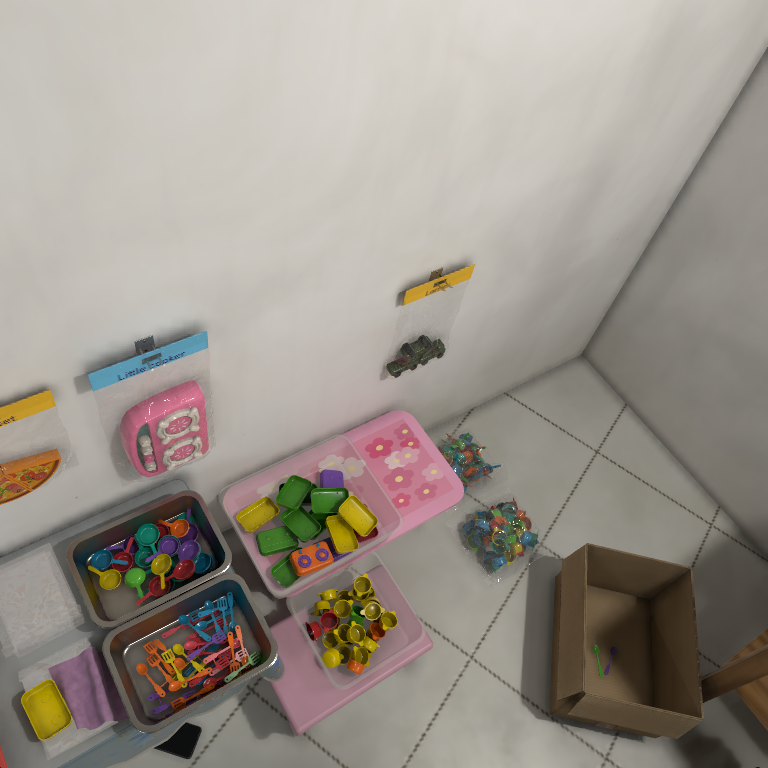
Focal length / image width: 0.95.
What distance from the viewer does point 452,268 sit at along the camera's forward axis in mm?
1609

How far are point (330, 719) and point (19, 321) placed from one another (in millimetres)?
1226

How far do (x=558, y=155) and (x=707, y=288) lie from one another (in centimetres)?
77.5

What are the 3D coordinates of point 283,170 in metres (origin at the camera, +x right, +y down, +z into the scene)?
(-0.151, -0.322, 1.102)

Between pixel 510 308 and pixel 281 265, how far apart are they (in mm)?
845

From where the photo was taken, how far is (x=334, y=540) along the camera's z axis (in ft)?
5.620

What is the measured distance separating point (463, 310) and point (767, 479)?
1.055 meters

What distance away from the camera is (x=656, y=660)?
1947 millimetres

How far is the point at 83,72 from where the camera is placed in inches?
32.20

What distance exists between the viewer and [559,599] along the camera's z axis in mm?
1987

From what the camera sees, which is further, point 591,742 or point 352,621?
point 591,742

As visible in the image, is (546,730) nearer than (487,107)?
No

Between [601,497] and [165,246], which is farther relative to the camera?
[601,497]

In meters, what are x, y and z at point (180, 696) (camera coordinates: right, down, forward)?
(-0.380, 0.583, 1.366)

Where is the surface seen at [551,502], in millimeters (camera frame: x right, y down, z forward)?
(506, 358, 2210)

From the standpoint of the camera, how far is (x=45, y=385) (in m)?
1.169

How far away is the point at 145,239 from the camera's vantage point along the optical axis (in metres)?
1.054

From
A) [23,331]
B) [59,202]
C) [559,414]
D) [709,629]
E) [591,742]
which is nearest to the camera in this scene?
[59,202]

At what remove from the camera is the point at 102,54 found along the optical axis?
815mm

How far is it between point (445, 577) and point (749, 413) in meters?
0.972

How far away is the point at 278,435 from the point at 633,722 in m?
1.077

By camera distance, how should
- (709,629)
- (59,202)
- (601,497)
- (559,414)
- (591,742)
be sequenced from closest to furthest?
(59,202)
(591,742)
(709,629)
(601,497)
(559,414)

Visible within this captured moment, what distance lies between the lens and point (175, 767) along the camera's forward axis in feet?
5.470
